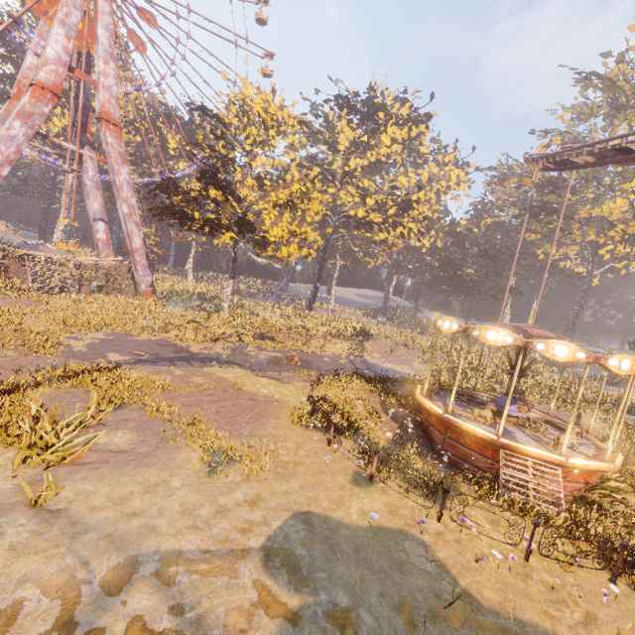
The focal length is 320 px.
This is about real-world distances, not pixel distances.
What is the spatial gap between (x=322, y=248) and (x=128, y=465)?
127 feet

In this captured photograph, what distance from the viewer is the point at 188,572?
18.0 feet

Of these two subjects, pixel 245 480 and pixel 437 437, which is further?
pixel 437 437

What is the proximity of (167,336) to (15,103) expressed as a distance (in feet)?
79.1

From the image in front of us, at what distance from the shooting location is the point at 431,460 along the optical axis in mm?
12320

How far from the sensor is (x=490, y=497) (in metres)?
9.95

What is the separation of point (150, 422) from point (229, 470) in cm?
337

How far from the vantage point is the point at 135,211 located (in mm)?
29438

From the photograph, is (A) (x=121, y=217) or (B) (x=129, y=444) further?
(A) (x=121, y=217)

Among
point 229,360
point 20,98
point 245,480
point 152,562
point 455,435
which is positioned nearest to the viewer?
point 152,562

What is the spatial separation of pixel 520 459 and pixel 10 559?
44.5 feet

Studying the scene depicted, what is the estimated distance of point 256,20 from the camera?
132 ft

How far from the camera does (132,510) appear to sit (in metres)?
6.51

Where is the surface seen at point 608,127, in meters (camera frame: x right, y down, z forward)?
(36.17, -23.60, 39.44)

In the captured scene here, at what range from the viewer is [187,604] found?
4.97 meters

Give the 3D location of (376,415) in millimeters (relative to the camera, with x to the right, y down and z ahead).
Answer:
(2663, 4408, 14320)

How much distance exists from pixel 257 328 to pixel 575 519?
79.9 ft

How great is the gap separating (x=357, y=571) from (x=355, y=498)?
87.5 inches

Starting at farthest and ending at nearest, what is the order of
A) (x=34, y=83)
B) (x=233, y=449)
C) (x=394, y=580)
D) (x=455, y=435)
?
1. (x=34, y=83)
2. (x=455, y=435)
3. (x=233, y=449)
4. (x=394, y=580)

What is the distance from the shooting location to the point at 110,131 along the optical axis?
27.0m

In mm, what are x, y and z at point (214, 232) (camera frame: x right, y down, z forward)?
(-8182, -6759, 25297)

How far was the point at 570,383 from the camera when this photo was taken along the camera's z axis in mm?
23750

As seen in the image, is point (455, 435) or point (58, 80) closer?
point (455, 435)
